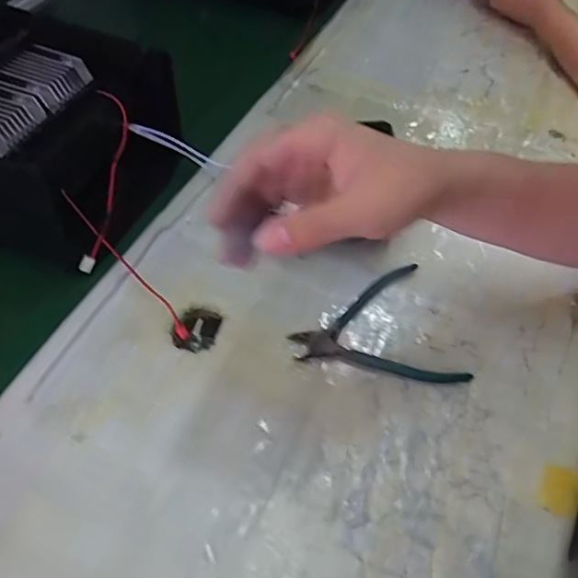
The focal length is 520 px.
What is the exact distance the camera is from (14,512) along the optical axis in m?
0.355

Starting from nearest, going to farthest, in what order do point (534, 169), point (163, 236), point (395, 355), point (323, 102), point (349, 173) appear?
1. point (349, 173)
2. point (534, 169)
3. point (395, 355)
4. point (163, 236)
5. point (323, 102)

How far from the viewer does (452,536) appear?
364 mm

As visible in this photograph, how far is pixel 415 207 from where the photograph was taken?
30.0 centimetres

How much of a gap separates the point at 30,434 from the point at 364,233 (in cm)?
28.2

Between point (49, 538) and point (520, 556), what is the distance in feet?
1.027

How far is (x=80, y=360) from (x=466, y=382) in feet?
1.036

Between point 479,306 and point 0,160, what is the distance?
0.440 metres

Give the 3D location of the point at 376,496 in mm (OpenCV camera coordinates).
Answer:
(63, 148, 376)

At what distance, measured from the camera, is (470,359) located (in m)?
0.439

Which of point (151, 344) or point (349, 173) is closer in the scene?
point (349, 173)

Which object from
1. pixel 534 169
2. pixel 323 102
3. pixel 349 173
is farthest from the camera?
pixel 323 102

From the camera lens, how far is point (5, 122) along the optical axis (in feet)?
1.517

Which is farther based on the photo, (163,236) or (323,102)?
(323,102)

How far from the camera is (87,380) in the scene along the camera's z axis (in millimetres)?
420

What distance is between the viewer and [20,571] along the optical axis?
33.7 centimetres

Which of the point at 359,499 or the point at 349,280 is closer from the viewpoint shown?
the point at 359,499

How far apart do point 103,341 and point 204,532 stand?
17.8cm

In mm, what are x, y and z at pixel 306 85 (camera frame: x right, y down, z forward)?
(22, -260, 654)

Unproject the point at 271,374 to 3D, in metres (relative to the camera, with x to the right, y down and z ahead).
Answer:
(-0.014, 0.069, 0.429)

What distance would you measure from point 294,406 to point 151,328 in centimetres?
14.0

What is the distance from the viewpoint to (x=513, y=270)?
1.618ft

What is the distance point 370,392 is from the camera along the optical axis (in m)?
0.423
